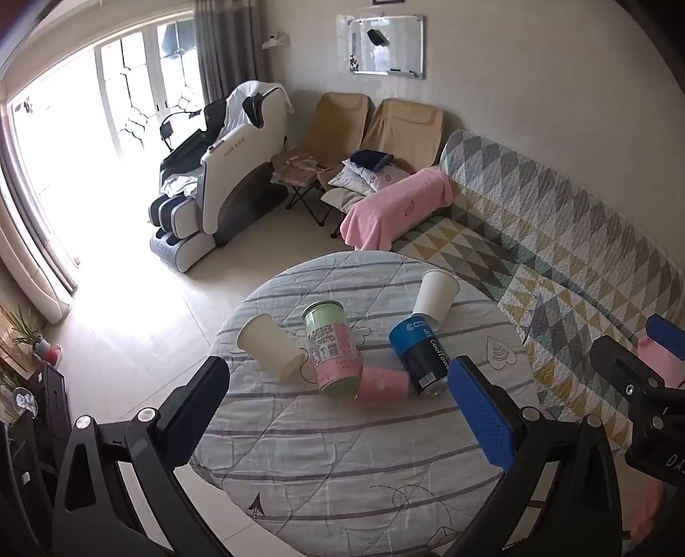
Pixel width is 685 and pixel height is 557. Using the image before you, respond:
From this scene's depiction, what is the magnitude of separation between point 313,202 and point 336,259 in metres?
1.543

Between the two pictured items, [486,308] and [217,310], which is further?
[217,310]

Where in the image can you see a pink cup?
[380, 385]

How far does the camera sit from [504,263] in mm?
1024

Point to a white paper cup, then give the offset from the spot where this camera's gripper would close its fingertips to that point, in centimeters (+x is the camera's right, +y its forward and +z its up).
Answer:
[271, 346], offset (-9.1, 22.4, -5.6)

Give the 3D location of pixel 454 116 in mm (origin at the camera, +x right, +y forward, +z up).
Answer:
(658, 1147, 919)

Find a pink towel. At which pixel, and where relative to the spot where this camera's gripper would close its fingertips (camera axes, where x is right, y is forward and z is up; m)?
(398, 205), offset (0.246, 0.870, 0.337)

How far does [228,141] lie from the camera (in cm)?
138.0

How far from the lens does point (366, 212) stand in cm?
97.7

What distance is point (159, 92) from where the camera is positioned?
1.514 meters

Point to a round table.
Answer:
(342, 471)

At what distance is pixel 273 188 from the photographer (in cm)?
197.1

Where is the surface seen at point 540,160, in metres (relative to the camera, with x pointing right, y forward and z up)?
(1.015, 0.909, 0.605)

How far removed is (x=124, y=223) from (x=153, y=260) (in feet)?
2.713

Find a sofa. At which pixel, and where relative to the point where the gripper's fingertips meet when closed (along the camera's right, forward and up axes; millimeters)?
(557, 257), offset (1014, 762, 146)

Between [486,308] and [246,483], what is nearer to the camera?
[246,483]

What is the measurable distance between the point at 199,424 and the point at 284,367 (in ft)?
0.893

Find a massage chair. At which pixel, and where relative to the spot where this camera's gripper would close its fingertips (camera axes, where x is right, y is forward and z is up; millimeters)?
(213, 179), offset (-736, 1249, 648)

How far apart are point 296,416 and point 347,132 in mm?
1815

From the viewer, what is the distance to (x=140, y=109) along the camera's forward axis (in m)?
1.489

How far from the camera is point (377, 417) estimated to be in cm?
33.0

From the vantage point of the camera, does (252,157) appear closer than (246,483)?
No

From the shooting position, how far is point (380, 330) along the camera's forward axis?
0.429m
